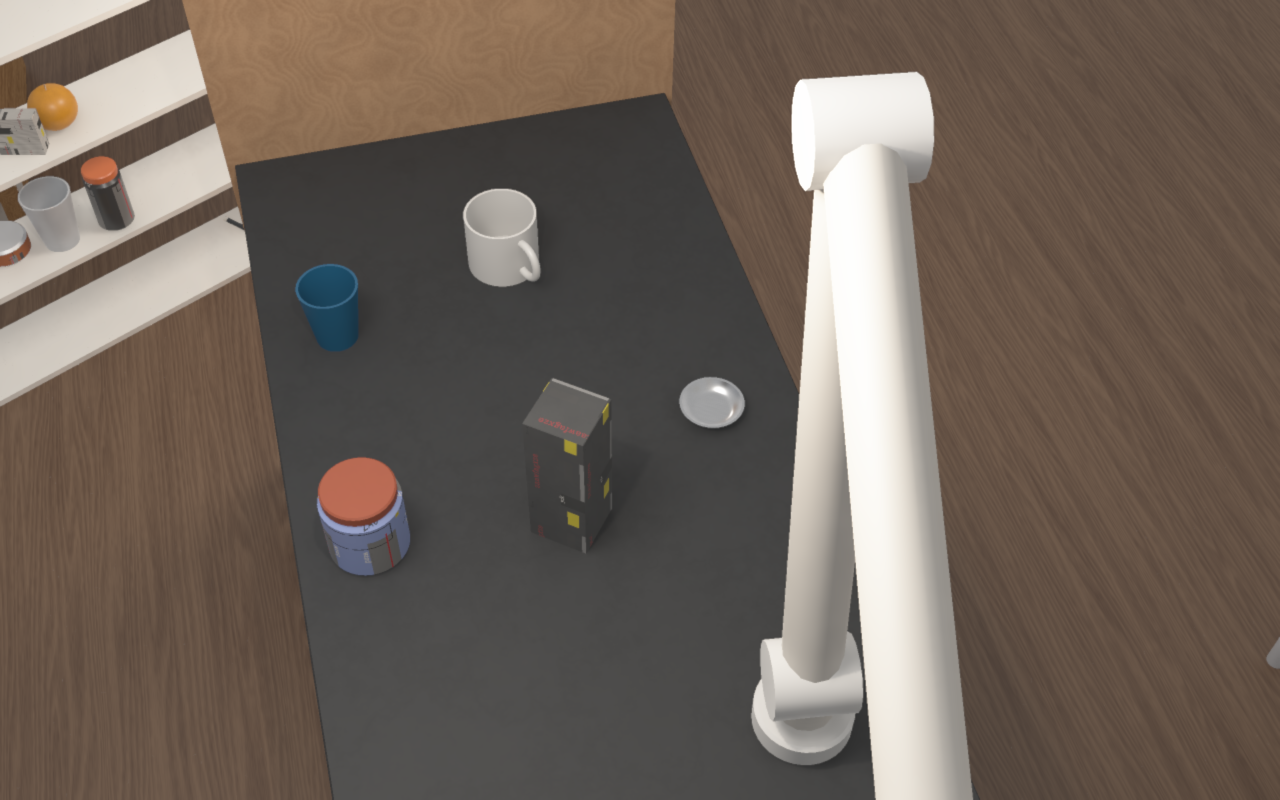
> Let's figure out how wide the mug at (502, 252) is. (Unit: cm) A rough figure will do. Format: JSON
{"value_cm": 9}
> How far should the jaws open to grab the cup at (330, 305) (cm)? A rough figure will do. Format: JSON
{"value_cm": 6}
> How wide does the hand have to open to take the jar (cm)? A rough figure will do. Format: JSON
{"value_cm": 9}
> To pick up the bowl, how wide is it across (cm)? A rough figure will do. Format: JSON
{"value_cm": 8}
